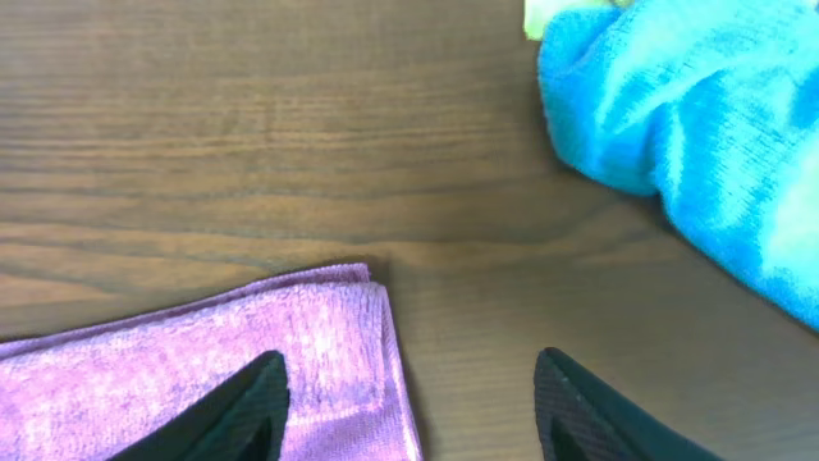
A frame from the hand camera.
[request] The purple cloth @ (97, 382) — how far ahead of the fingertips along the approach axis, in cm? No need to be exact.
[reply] That'd be 8cm.
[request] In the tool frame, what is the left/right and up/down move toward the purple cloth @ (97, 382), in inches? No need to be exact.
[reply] The gripper should go 6in to the left and 3in down.
